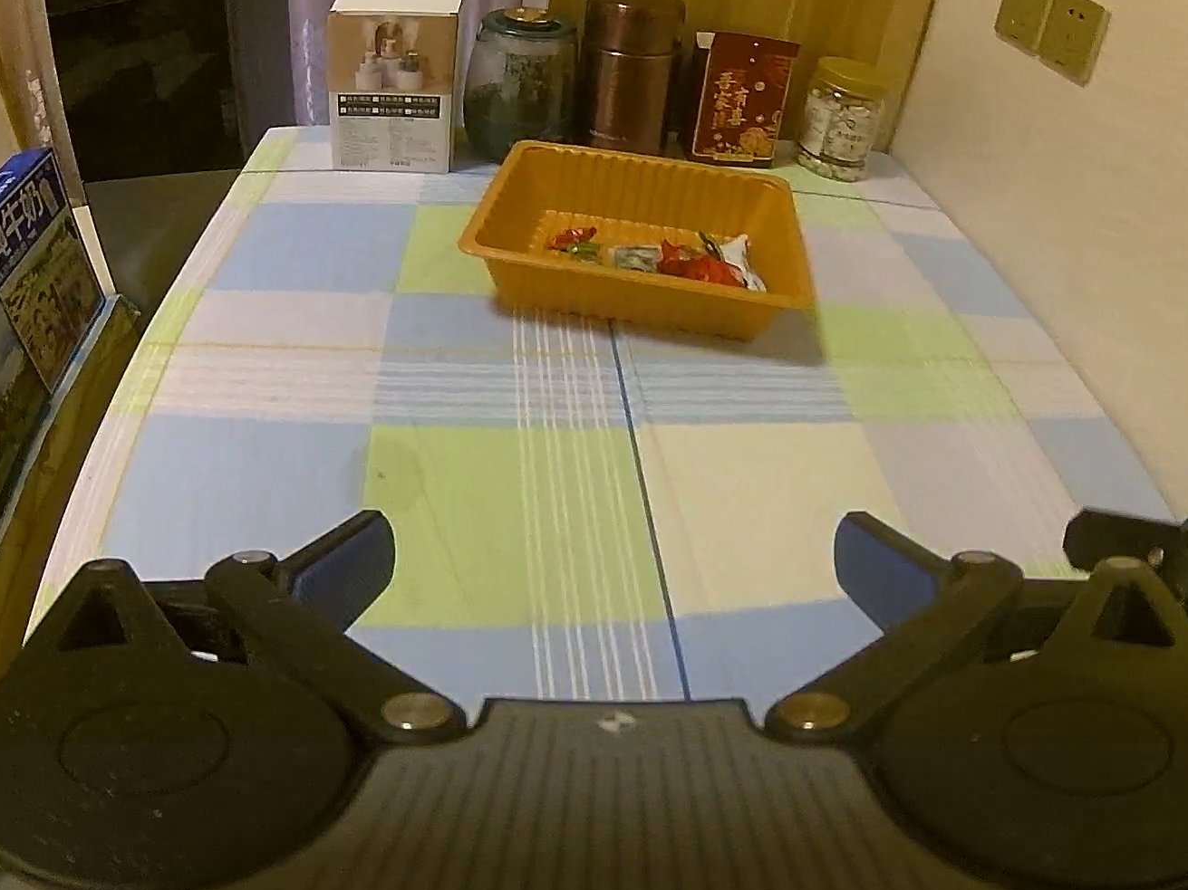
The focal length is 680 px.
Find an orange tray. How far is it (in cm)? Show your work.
Pixel: (488, 232)
Opposite edges: (471, 218), (809, 269)
Span in pixels = sqrt((809 - 471)^2 + (269 - 218)^2) = 342 px
Actual span: about 27.6 cm
Depth = focal length * actual span / span in pixels = 680 * 27.6 / 342 = 54.9 cm
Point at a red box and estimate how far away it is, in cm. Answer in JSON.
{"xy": [743, 97], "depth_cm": 74.0}
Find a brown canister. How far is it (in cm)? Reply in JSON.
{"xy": [633, 70], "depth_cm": 69.5}
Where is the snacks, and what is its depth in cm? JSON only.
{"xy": [680, 256], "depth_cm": 57.4}
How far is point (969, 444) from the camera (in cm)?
49.1
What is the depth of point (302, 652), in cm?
6.7
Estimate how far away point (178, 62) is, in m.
0.721
